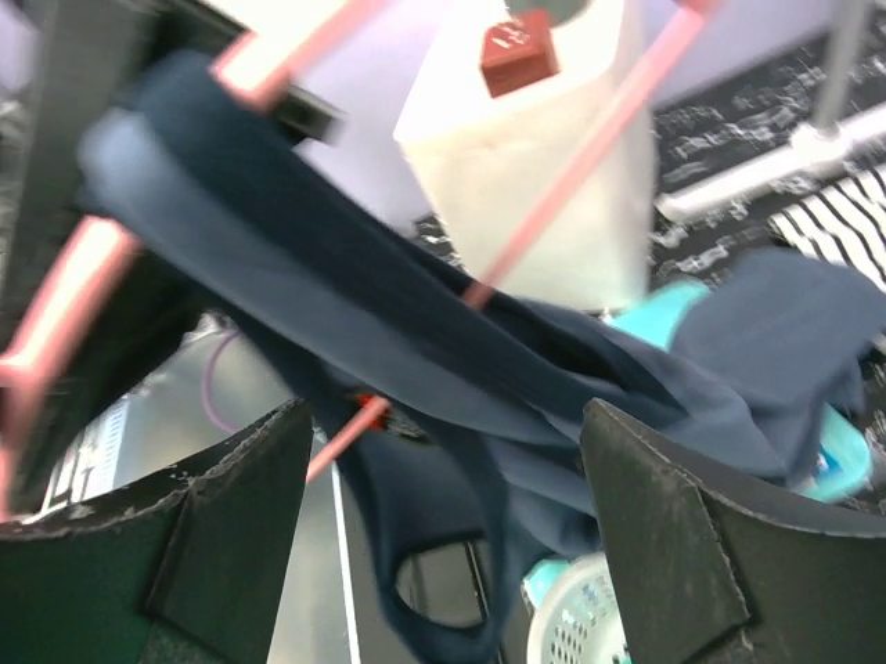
> whats the distance to the navy garment at pixel (346, 305) from the gripper fingers
4.3 centimeters
